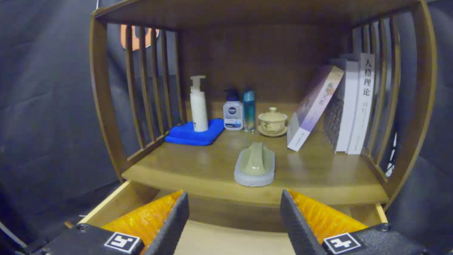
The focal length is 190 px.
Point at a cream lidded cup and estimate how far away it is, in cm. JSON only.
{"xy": [272, 122], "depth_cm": 51.4}
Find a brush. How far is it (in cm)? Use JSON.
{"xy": [255, 166], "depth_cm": 32.4}
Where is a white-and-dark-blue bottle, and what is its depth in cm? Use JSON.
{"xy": [233, 115], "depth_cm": 57.8}
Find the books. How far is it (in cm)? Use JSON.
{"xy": [351, 103], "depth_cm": 37.1}
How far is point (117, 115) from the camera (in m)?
1.01
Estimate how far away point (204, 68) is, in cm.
58.3
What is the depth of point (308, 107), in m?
0.43
